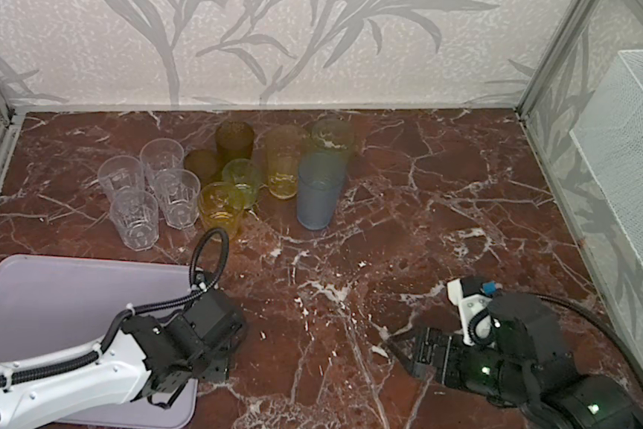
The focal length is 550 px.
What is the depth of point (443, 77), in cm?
123.5
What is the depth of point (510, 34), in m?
1.145
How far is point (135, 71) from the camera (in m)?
1.207
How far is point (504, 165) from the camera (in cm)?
114.8
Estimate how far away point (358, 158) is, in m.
1.154
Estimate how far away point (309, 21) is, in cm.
111.4
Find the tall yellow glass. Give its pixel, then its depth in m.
(283, 156), 1.014 m
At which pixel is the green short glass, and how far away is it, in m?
(242, 176), 1.063 m
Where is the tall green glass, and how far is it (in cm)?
(335, 131), 122.6 cm
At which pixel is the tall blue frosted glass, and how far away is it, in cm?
(320, 186), 100.0 cm
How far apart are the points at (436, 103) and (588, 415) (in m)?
0.852
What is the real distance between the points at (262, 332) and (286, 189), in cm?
28.3
